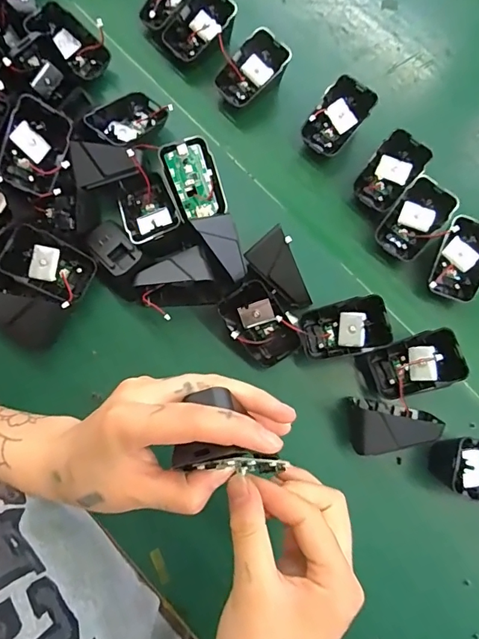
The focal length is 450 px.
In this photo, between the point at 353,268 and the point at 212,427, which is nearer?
the point at 212,427

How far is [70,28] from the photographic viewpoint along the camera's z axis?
42.3 centimetres

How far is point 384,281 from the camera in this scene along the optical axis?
419 mm

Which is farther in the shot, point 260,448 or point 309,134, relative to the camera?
point 309,134

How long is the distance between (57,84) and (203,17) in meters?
0.156

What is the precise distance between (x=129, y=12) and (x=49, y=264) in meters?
0.292

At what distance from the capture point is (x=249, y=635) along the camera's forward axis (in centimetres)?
22.4

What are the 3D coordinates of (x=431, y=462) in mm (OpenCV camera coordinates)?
(160, 118, 374)

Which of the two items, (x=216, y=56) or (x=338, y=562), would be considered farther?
(x=216, y=56)

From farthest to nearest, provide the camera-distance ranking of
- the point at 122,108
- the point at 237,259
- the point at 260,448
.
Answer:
the point at 122,108 → the point at 237,259 → the point at 260,448

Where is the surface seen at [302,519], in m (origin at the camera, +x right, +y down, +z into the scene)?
(0.034, 0.109, 0.246)

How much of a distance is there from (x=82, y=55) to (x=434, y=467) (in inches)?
19.08

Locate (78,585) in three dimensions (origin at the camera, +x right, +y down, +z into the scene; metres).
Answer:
(-0.099, 0.163, 0.275)

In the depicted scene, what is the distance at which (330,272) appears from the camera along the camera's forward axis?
0.424m

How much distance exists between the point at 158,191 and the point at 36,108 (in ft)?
0.368

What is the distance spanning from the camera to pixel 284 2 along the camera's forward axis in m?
0.473

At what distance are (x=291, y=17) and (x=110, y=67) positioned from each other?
19.7cm

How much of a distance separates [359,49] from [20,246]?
39.1 centimetres

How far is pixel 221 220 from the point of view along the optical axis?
0.376 m

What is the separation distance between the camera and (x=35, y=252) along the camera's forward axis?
0.374 m

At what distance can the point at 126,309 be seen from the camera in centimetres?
39.0

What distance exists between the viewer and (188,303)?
0.392 meters

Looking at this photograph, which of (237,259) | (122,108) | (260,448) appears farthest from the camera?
(122,108)
